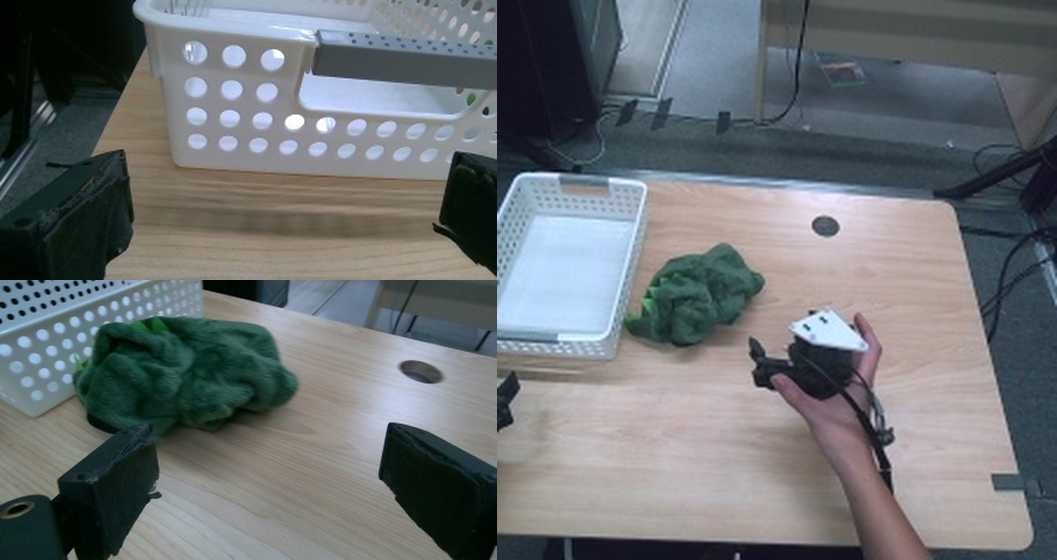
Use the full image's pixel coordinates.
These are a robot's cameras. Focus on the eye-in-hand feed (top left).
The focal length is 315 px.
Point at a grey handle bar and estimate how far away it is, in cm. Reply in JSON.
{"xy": [416, 60], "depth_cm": 11.4}
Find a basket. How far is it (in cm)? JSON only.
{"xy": [251, 119], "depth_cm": 14.9}
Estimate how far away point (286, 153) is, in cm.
16.6
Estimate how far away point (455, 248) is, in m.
0.147
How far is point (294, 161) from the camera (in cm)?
17.0
